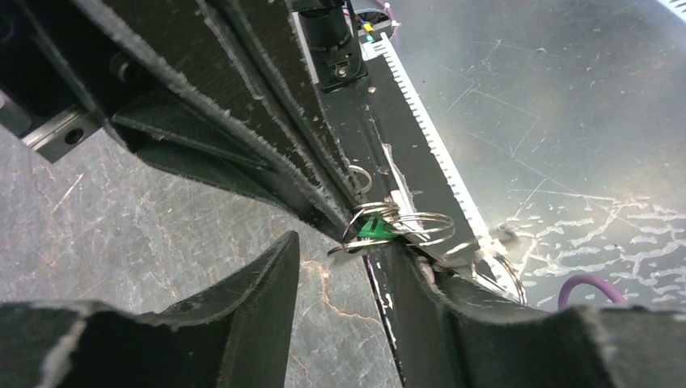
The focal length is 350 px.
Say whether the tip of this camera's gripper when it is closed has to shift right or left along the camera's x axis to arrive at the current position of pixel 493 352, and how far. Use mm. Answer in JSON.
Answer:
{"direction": "right", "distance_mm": 22}

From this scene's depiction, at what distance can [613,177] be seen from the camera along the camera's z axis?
35.7 centimetres

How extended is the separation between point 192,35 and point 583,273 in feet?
1.21

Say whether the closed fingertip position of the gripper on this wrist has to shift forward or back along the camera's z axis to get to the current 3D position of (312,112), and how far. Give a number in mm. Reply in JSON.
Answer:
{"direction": "back", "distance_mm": 56}

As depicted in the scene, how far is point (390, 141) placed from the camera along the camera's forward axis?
1.420 feet

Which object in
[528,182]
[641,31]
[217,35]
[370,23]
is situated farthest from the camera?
[370,23]

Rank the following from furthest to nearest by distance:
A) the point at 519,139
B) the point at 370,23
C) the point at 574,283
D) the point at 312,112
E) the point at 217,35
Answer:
1. the point at 370,23
2. the point at 519,139
3. the point at 574,283
4. the point at 312,112
5. the point at 217,35

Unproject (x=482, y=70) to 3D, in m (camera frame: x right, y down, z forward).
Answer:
(0.176, -0.164, 0.457)

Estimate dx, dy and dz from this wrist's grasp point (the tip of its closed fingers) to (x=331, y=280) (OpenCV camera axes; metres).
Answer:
(-0.016, 0.071, 0.220)

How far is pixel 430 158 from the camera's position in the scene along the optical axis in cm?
41.0

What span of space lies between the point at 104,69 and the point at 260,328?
0.07 metres

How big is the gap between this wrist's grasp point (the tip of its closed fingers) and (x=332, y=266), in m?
0.23

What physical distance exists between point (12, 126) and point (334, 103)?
40.7cm

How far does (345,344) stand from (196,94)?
1.030 feet

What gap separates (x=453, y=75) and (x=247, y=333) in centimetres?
46.1

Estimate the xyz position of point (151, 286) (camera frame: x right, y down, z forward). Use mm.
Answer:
(-232, 108, 408)

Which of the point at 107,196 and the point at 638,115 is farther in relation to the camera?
the point at 107,196

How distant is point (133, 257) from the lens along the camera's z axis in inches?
17.03

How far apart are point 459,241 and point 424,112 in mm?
176

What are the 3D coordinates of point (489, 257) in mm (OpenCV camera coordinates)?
(139, 62, 345)

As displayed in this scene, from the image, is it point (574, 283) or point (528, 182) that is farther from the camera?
point (528, 182)

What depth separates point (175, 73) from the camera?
6.7cm

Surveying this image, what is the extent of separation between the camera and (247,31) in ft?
0.25

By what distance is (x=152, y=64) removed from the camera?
64 millimetres

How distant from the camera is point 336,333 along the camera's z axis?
34.3 cm

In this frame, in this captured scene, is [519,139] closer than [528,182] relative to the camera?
No

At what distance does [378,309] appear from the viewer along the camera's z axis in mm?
347
